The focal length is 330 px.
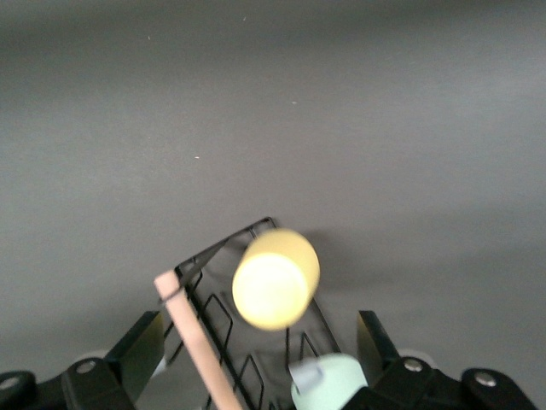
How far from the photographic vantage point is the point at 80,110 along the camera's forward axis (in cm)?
38.8

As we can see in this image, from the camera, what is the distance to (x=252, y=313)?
237 mm

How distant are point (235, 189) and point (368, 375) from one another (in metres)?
0.288

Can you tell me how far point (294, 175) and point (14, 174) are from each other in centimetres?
34.1

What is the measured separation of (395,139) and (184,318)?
29.4cm

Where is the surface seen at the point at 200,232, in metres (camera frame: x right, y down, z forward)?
(-0.089, 0.032, 0.396)

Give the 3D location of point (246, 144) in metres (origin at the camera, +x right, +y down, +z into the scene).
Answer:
(-0.033, -0.072, 0.385)

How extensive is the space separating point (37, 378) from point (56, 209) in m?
0.221

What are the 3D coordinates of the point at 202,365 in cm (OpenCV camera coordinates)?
(-5.0, 11.0, 22.7)

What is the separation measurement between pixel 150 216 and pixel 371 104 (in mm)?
291

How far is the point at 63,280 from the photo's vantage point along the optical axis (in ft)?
1.335

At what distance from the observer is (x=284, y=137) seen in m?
0.383

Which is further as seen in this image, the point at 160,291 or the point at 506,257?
the point at 506,257

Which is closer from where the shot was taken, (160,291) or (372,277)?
(160,291)

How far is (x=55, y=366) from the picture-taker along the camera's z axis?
1.367 ft

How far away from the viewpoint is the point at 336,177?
0.385 meters

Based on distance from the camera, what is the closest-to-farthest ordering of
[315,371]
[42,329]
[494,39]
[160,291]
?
[160,291] < [315,371] < [494,39] < [42,329]

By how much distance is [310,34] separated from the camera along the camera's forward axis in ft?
1.219

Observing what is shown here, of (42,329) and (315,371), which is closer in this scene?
(315,371)

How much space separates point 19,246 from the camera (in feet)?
1.330

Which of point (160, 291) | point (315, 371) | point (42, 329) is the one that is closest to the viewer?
point (160, 291)

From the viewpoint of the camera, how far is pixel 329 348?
402 mm

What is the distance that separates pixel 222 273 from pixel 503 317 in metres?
0.342
